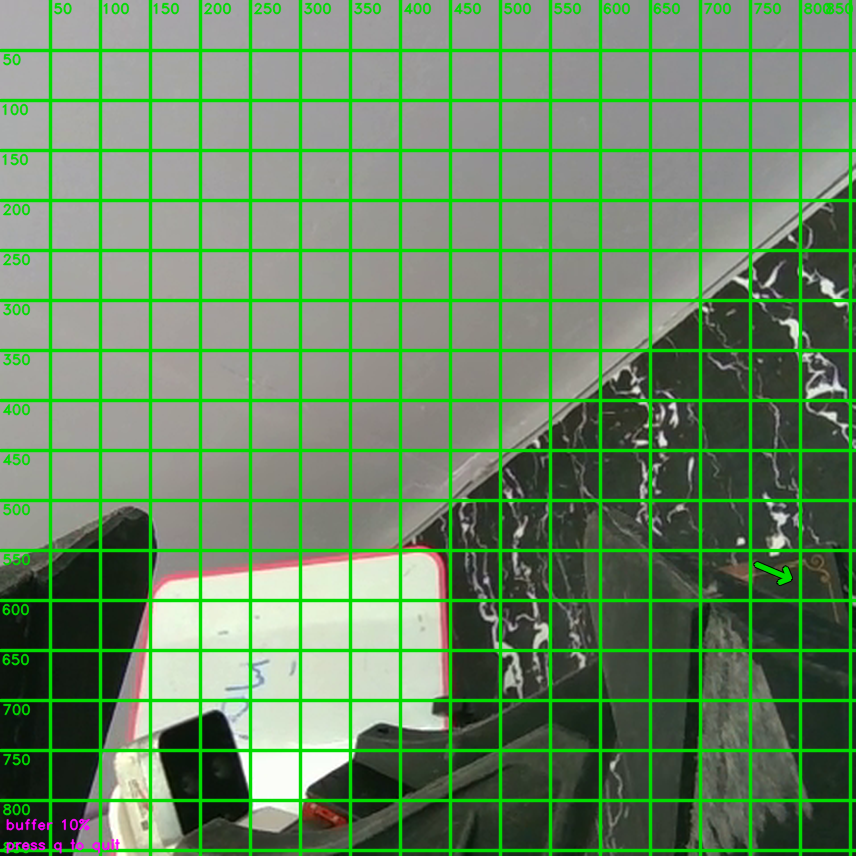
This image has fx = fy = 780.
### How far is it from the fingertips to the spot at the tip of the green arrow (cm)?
41.2 centimeters

